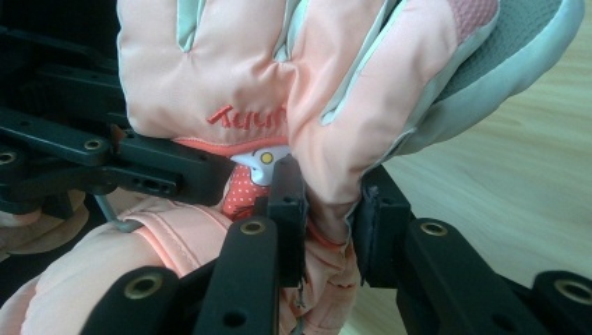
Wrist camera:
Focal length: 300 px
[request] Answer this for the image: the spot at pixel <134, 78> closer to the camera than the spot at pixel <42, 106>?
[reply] Yes
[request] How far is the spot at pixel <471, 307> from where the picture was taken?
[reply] I'd estimate 48 millimetres.
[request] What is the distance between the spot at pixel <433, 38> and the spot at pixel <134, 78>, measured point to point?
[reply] The distance is about 81 millimetres.
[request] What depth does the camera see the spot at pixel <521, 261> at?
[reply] Maybe 203 millimetres.
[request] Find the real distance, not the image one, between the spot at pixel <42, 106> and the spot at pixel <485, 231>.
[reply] Approximately 276 millimetres.
